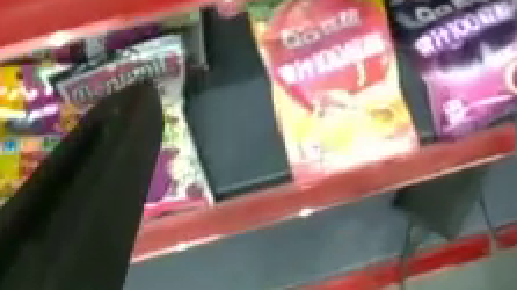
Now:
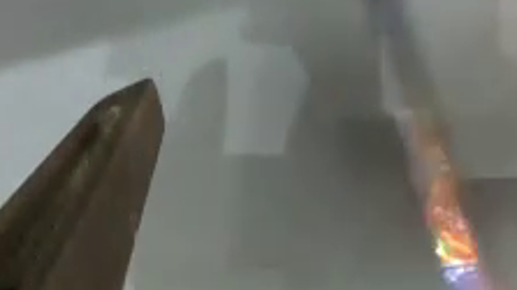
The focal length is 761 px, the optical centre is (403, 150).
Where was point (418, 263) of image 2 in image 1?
out of view
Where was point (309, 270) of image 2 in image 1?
out of view
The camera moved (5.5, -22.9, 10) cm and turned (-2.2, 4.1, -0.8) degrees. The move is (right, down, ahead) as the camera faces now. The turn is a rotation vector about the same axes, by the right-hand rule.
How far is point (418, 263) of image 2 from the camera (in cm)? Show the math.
Same point in image 1: out of view, so can't triangulate
Depth ~ 18.3 cm
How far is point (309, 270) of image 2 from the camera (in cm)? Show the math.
Same point in image 1: out of view, so can't triangulate
Depth ~ 18.0 cm
